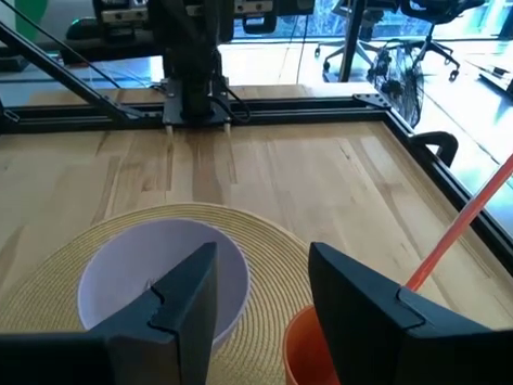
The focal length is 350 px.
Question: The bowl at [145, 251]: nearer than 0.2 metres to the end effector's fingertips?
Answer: no

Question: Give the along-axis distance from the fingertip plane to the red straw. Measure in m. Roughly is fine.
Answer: 0.10

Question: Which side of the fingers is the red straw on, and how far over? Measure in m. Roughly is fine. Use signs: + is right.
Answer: +0.13

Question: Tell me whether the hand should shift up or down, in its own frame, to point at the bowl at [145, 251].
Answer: down

